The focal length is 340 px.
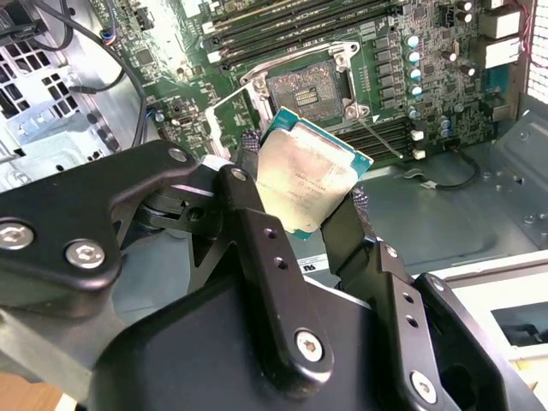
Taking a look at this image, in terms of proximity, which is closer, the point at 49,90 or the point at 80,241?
the point at 80,241

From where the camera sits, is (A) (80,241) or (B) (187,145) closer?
(A) (80,241)

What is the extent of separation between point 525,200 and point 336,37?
18.6 centimetres

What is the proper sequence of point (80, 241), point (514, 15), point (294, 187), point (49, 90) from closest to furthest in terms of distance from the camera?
1. point (80, 241)
2. point (294, 187)
3. point (514, 15)
4. point (49, 90)

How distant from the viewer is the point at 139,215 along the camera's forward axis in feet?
0.322

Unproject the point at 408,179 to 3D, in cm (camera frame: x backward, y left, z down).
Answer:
(-32.0, -12.8, -2.3)

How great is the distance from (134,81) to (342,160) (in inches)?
8.85

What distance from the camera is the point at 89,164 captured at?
81 millimetres

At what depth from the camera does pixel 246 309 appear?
7.1cm

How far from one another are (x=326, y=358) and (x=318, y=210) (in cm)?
9.4

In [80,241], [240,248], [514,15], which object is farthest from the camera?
[514,15]

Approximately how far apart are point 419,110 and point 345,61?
8.2 centimetres

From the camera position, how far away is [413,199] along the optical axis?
11.61 inches

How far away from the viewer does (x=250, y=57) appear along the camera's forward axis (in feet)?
0.913

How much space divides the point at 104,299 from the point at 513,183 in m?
0.285

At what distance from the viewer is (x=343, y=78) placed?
288mm

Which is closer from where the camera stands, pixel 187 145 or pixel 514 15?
pixel 514 15

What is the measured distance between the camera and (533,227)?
0.224 m

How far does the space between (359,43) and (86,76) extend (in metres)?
0.243

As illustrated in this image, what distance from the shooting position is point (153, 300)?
0.278m

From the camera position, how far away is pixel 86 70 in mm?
305

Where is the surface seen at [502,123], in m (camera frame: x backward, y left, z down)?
(-0.291, -0.199, -0.069)

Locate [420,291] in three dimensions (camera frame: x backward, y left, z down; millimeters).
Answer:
(-111, -49, 29)
